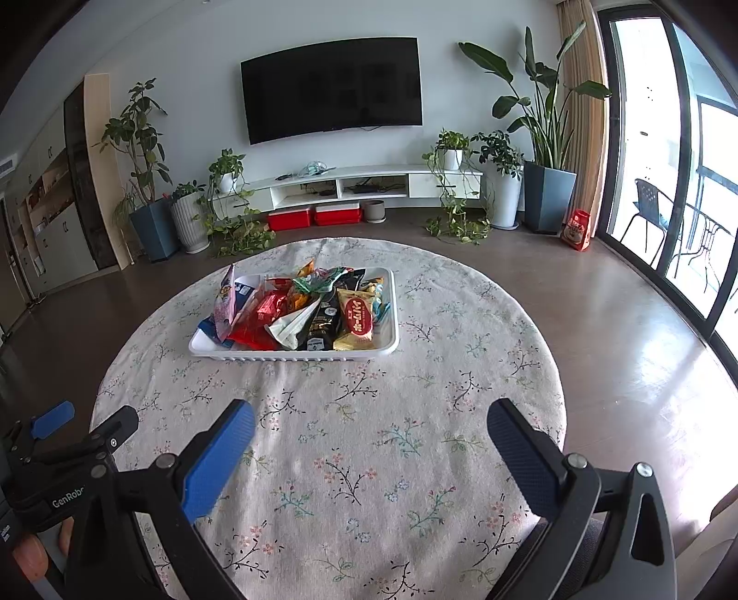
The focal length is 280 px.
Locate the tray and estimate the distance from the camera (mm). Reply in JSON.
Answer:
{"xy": [295, 354], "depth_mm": 307}

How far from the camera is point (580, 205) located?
1.741 m

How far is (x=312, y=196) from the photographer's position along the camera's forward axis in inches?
81.05

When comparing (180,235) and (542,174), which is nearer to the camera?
(542,174)

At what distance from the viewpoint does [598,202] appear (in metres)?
1.639

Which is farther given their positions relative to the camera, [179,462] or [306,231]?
[306,231]

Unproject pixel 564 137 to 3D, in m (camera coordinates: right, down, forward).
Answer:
(1.472, -1.390, 1.423)

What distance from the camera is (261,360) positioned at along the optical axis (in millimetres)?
336

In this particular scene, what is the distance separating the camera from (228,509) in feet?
0.620

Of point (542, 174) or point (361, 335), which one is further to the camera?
point (542, 174)

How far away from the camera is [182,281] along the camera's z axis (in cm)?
167.5

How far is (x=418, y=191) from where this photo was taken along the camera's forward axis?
5.997ft

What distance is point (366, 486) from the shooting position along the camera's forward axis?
0.213m

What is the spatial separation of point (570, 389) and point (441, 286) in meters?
0.765

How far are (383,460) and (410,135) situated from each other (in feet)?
7.482

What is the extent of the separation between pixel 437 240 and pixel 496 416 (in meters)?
1.823

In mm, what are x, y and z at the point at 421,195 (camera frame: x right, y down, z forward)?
(362, -888, 1849)

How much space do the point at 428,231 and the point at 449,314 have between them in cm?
166.6
